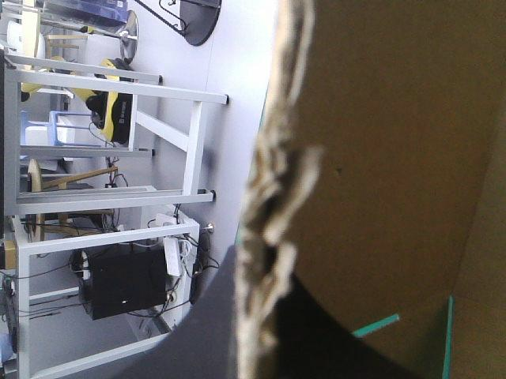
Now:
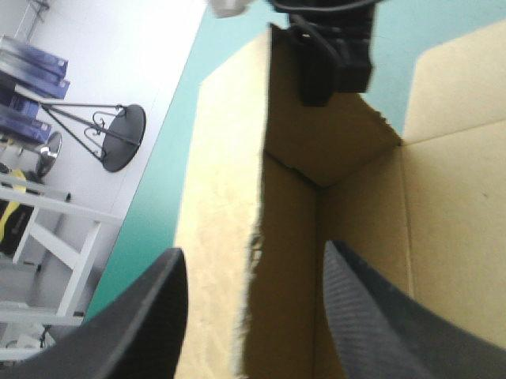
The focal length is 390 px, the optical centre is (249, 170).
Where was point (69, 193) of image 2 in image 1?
[160, 76]
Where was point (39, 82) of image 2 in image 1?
out of view
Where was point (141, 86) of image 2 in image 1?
out of view
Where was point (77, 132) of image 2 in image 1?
[152, 4]
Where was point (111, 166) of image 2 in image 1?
[195, 39]
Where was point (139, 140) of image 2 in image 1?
[218, 3]
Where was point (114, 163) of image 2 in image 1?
[197, 34]
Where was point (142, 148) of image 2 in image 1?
[224, 12]
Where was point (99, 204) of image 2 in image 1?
[192, 83]
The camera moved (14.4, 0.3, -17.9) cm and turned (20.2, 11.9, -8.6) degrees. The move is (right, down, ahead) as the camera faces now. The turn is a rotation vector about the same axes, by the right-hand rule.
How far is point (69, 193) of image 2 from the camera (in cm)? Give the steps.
Same point in image 1: (160, 76)
Lens distortion: small
Corrected for the turn = (160, 76) rotated by (-20.2, -11.9, 8.6) degrees = (78, 195)
Shift in x = 78 - 69 = 9 px, too small to triangulate
Depth ≈ 308.6 cm
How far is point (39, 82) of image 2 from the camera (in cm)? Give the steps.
Same point in image 1: out of view, so can't triangulate
Depth ≈ 254.6 cm
